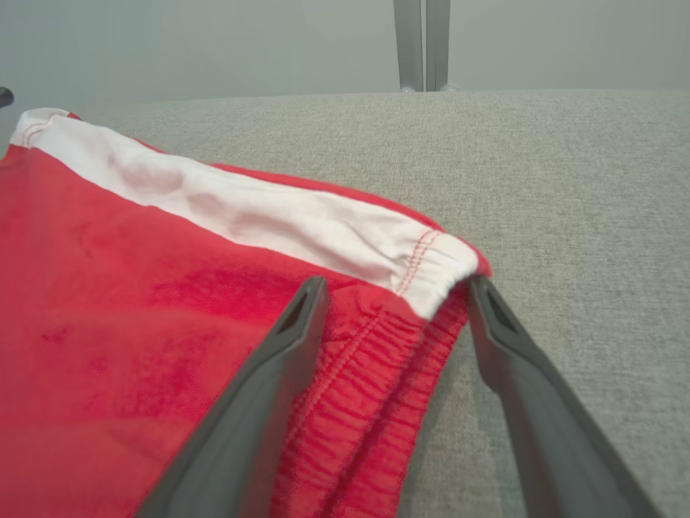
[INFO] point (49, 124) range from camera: 9.4 inches.
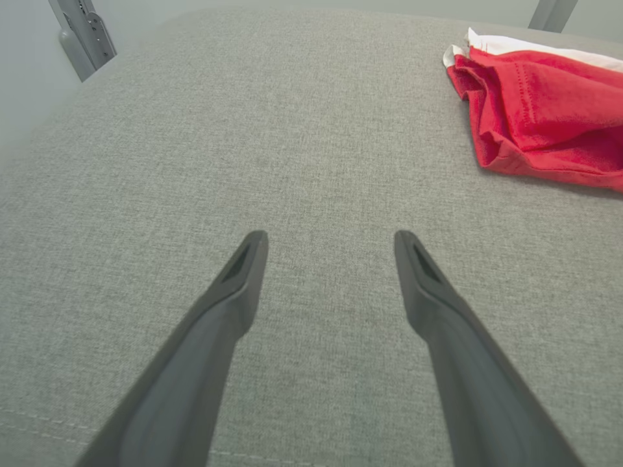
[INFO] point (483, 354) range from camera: 2.4 inches.
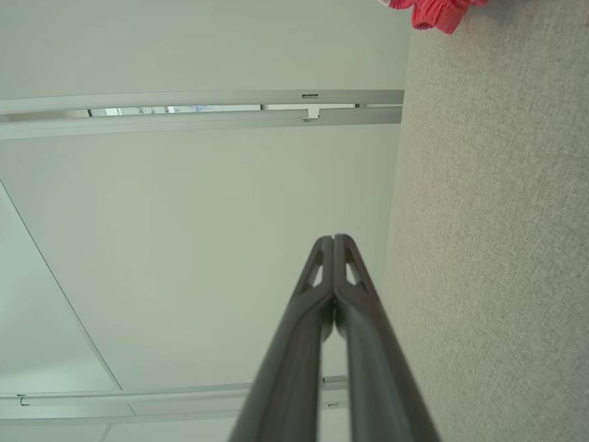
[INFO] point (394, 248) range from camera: 18.4 inches.
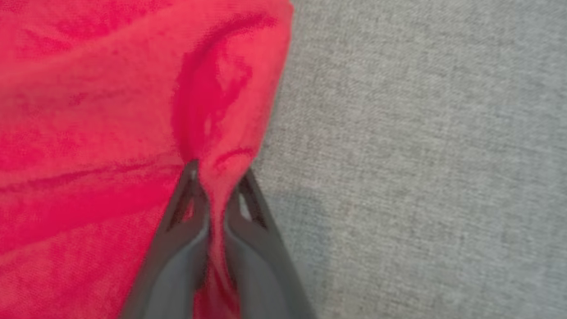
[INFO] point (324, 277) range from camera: 5.2 inches.
